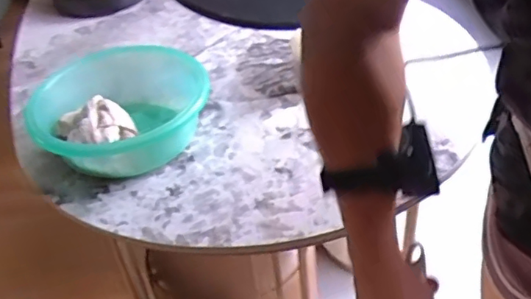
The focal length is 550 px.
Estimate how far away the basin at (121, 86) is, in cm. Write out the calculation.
Edges: (25, 106), (204, 106)
Physical size ≈ 23.0 cm
Size in the image = 204 - 25 = 179 px
Distance = focal length × physical size / size in the image = 550 × 23.0 / 179 = 70.7 cm
